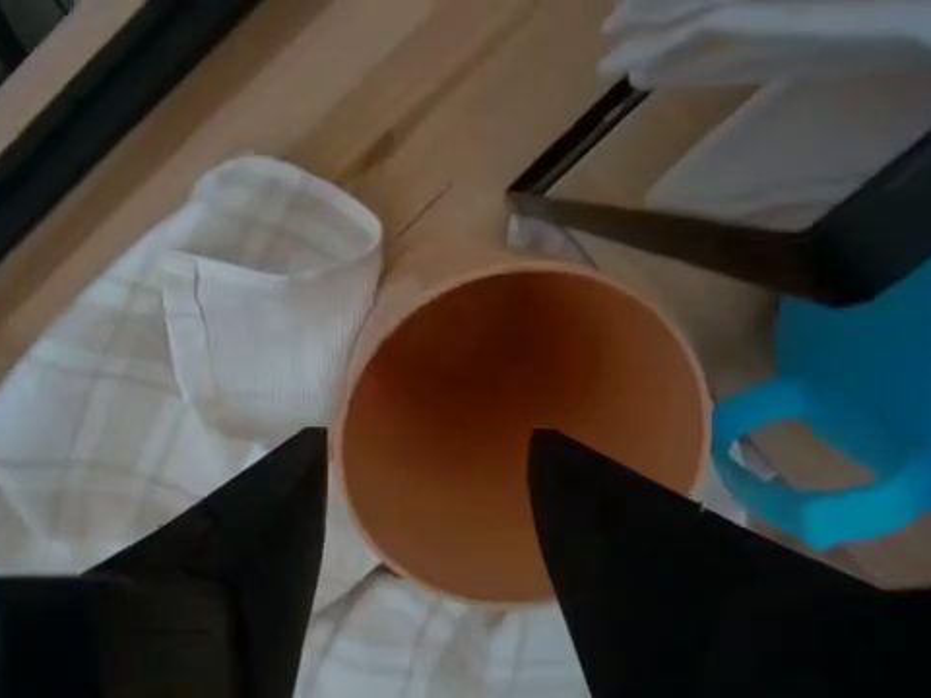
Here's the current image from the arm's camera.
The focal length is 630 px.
Along the horizontal axis of the image, is the handle left or right of the orange cup? -> right
If the camera-carrying gripper advances 1 centimeter, do the fingertips stop short of the point even with the handle? True or false? -> true
The handle stays put; to reach it, must the orange cup move farther from the camera or closer to it? -> closer
In the picture, does the path from the orange cup to the handle go down or up? -> down
